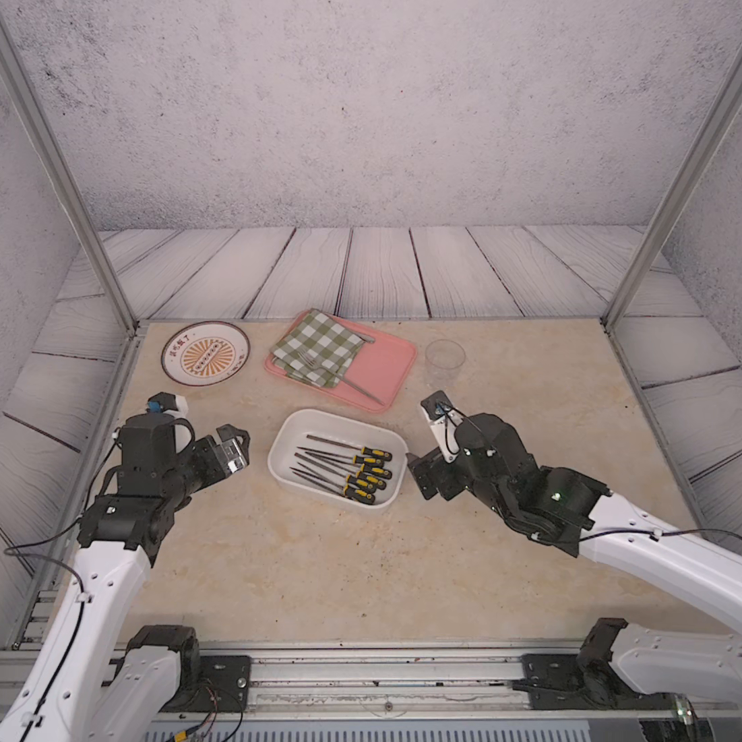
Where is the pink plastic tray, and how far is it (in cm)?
(377, 373), 113.6 cm
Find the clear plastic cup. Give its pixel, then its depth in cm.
(442, 357), 111.8 cm
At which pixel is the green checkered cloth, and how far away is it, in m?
(318, 349), 1.157 m
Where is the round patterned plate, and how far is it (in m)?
(198, 353), 1.174 m
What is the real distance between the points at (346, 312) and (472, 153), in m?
0.468
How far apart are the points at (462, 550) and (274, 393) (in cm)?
48.7
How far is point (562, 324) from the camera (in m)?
1.241
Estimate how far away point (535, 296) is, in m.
1.224
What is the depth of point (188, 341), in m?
1.196
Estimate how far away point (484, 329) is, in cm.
122.9
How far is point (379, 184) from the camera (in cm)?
100.8
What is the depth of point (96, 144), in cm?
94.0
